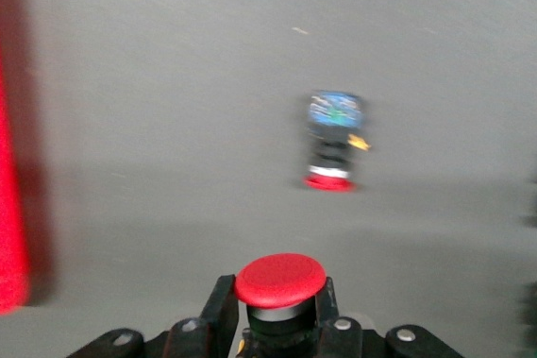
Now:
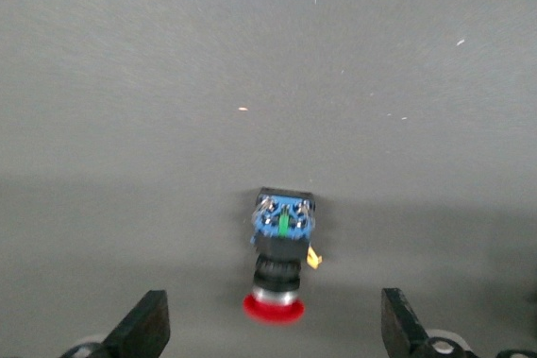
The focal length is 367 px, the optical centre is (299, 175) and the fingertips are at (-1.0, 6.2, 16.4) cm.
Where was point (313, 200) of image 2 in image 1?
[357, 100]
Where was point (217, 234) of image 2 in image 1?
[283, 132]
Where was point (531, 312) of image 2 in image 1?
out of view
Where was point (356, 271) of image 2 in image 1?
[392, 157]
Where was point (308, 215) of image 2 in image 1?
[353, 109]
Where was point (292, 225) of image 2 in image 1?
[341, 115]
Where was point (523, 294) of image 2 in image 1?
[531, 177]
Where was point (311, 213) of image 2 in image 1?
[356, 108]
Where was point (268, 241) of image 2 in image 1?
[323, 128]
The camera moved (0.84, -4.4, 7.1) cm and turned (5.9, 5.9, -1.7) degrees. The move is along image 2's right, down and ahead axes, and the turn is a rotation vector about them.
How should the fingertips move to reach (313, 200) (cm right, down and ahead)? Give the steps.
In image 1: (357, 100)
Lens distortion: small
Corrected for the turn = (357, 100) rotated by (-5.9, -5.9, 1.7) degrees = (320, 140)
Disparity in y = 140 - 200 = -60 px
Pixels from centre = 140 - 175 = -35 px
Depth = (focal length * move down - pixels from centre * move ahead) / disparity = (367 * (-4.4) - (-35) * 7.1) / (-60) = (-1614.8 - (-248.5)) / (-60) = -1366.3 / (-60) = 22.8 cm
Right of the camera = (x - centre x) * depth / focal length = (313 - 299) * 22.8 / 367 = 0.9 cm
Down from the camera = (y - centre y) * depth / focal length = (200 - 175) * 22.8 / 367 = 1.6 cm
From the fingertips = (right, down, depth) - fingertips = (0.9, 1.6, 22.8) - (-1.0, 6.2, 16.4) = (1.9, -4.6, 6.4) cm
Between the fingers? no
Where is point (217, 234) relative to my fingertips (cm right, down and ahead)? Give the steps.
In image 1: (283, 132)
Lens distortion: small
Corrected for the turn = (283, 132) rotated by (-5.9, -5.9, 1.7) degrees = (246, 169)
Disparity in y = 169 - 234 = -65 px
Pixels from centre = 169 - 175 = -6 px
Depth = (focal length * move down - pixels from centre * move ahead) / disparity = (367 * (-4.4) - (-6) * 7.1) / (-65) = (-1614.8 - (-42.6)) / (-65) = -1572.2 / (-65) = 24.2 cm
Right of the camera = (x - centre x) * depth / focal length = (217 - 299) * 24.2 / 367 = -5.4 cm
Down from the camera = (y - centre y) * depth / focal length = (234 - 175) * 24.2 / 367 = 3.9 cm
From the fingertips = (right, down, depth) - fingertips = (-5.4, 3.9, 24.2) - (-1.0, 6.2, 16.4) = (-4.4, -2.3, 7.8) cm
Between the fingers? no
